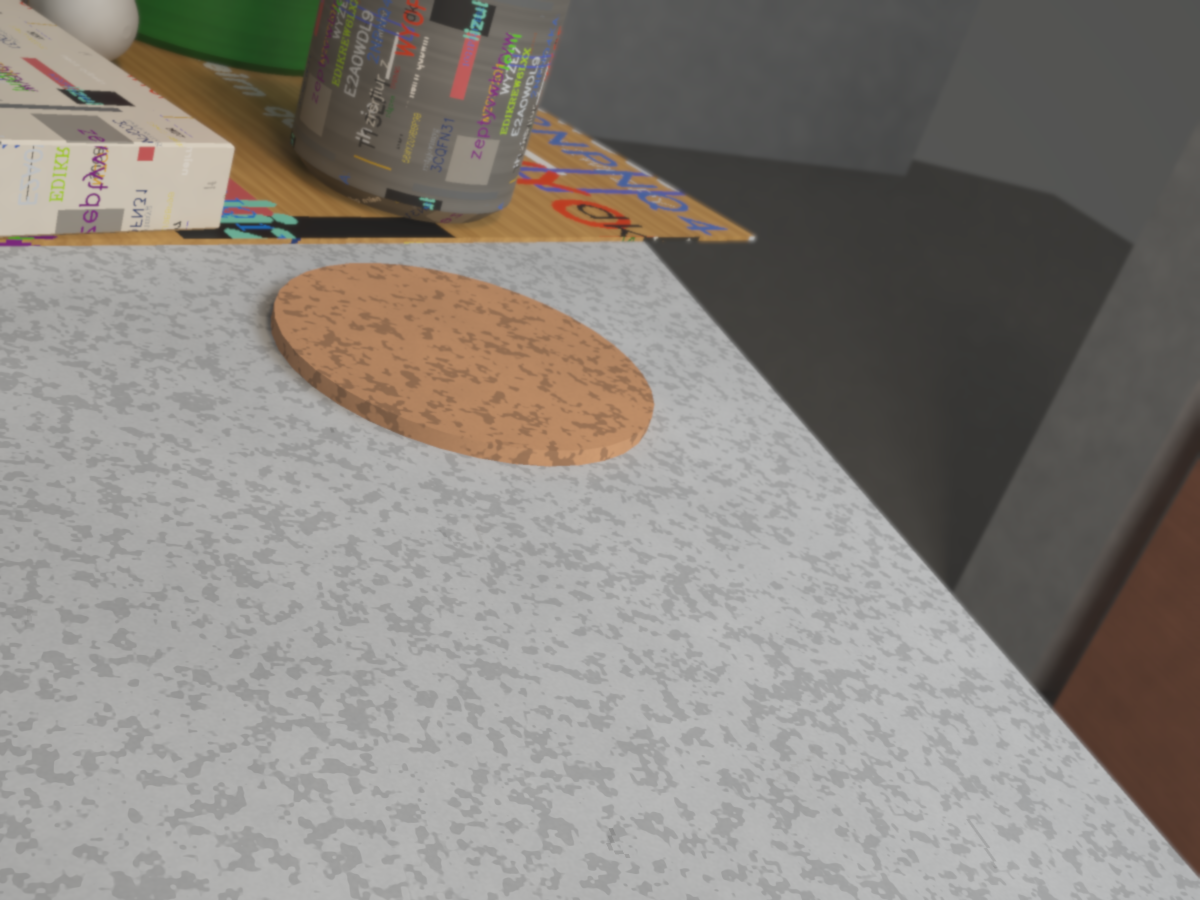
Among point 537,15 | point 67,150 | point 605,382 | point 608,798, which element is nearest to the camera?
point 608,798

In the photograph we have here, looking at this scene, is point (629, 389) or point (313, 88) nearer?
point (629, 389)

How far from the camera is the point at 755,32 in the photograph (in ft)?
15.427

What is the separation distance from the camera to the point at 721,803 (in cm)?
21.1

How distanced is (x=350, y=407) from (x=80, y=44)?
0.158 metres

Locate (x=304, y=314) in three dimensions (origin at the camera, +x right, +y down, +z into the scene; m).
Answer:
(-0.068, -0.031, 0.311)

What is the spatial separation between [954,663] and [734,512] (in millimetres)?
58

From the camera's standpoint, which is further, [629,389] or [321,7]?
[321,7]

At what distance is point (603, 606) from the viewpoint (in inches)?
9.86

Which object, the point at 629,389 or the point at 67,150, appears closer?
the point at 67,150

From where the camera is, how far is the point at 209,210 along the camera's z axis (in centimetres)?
34.0

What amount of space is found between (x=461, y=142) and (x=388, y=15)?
0.131ft

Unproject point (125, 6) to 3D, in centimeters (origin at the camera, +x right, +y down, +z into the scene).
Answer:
(-14.8, -13.9, 42.0)

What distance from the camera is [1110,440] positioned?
2.062 meters

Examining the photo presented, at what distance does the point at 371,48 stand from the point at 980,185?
235.28 inches

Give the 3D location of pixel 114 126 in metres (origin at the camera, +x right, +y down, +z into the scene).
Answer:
(-0.115, -0.077, 0.319)

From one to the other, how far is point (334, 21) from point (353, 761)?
252 mm

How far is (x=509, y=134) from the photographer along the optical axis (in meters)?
0.396

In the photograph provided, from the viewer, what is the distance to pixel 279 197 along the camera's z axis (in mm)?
380

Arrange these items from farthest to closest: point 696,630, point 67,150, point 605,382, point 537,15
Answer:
point 537,15 > point 605,382 > point 67,150 > point 696,630

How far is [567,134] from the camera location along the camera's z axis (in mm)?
547

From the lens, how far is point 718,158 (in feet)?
15.844

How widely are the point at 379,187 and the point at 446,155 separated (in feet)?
0.071
